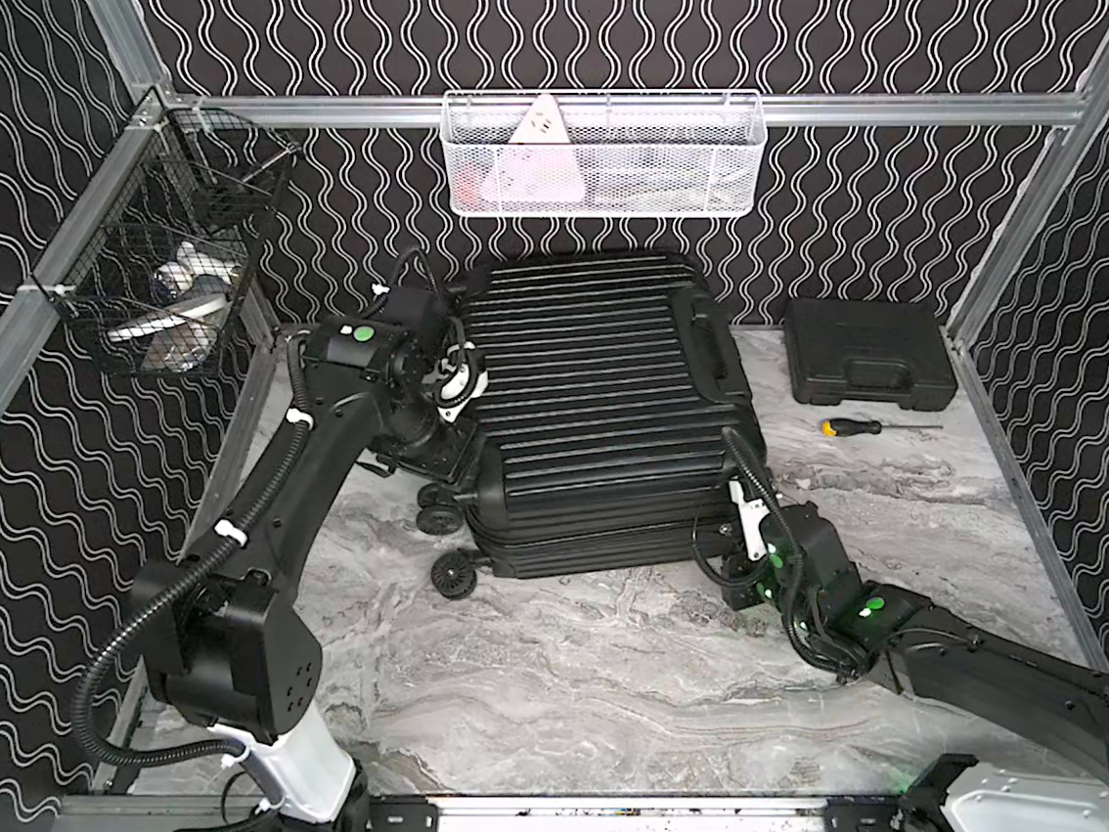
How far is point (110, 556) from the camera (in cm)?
86.1
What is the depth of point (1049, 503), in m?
1.038
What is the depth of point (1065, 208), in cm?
101.2
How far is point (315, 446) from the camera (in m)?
0.512
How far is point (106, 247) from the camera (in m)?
0.785
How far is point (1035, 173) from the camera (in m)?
1.030
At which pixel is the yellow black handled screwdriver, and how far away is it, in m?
(830, 425), 1.079 m
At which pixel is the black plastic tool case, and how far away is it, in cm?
(883, 352), 112.6 cm
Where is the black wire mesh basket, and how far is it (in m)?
(157, 277), 0.856 m
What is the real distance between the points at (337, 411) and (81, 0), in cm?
66.3
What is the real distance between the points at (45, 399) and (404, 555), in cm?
43.5
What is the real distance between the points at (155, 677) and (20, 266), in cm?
48.6
